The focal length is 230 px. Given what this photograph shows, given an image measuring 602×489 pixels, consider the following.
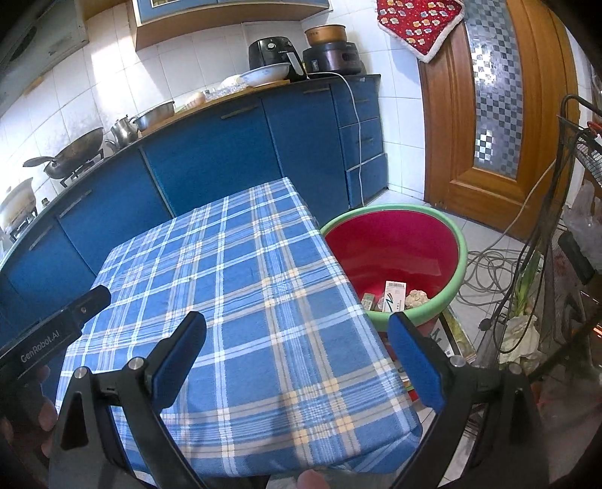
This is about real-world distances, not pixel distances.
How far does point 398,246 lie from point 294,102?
744mm

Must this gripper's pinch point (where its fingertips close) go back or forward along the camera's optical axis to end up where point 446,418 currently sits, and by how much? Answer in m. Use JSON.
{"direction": "back", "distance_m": 0.089}

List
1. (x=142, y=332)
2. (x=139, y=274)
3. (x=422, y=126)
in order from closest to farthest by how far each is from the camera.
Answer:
(x=142, y=332)
(x=139, y=274)
(x=422, y=126)

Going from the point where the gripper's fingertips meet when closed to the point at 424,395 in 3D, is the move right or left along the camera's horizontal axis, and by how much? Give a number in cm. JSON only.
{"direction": "right", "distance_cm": 4.6}

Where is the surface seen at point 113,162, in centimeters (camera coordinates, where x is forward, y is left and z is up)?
(51.2, 57.8, 26.9)

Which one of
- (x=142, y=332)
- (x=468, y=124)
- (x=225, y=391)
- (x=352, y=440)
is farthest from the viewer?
(x=468, y=124)

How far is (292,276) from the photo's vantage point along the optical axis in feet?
0.96

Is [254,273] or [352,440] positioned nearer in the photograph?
[352,440]

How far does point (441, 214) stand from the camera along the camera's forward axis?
333 mm

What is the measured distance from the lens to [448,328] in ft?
1.39

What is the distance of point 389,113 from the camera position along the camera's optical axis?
112.4cm

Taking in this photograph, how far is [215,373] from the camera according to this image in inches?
8.17

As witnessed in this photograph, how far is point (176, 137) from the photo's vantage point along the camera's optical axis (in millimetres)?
617

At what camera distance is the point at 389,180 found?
143.6 cm

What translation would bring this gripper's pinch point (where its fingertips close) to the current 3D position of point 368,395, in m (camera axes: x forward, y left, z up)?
(0.031, -0.058, -0.088)

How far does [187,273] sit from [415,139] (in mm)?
1331

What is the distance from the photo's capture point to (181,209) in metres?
0.73

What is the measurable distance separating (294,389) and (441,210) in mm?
1354

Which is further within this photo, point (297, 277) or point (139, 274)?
point (139, 274)

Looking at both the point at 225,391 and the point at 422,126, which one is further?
the point at 422,126

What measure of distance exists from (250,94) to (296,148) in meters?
0.32

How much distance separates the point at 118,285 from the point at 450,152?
141.4cm

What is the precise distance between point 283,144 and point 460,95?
2.909ft

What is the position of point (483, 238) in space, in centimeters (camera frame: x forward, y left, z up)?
(93.4, -97.6, 5.5)

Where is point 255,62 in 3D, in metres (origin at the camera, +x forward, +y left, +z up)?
(0.873, 0.216, 0.940)

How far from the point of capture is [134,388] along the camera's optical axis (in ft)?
0.17

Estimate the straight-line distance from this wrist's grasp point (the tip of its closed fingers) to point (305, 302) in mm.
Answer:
129
